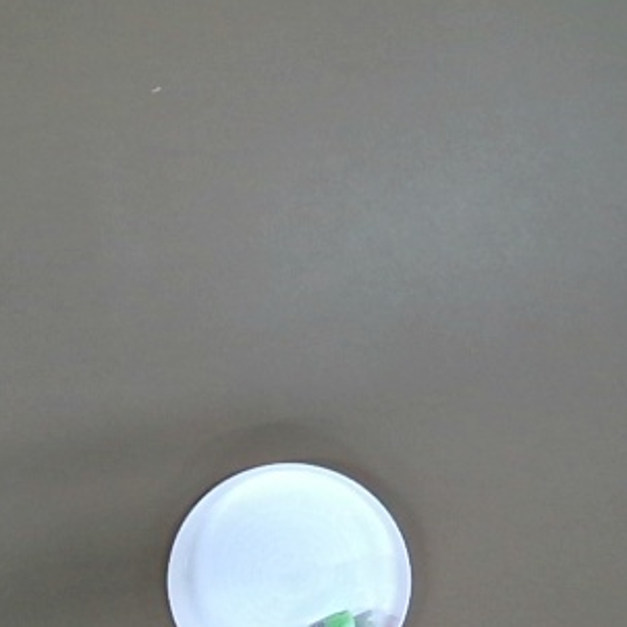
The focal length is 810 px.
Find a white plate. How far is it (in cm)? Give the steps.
Pixel: (287, 544)
Endpoints: (169, 581), (410, 581)
Apparent size = 410 - 169 = 241 px
Physical size ≈ 18.4 cm
Depth = focal length · physical size / apparent size = 810 · 18.4 / 241 = 61.8 cm
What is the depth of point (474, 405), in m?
0.618
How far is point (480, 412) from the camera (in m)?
0.618
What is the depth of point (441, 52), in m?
0.591
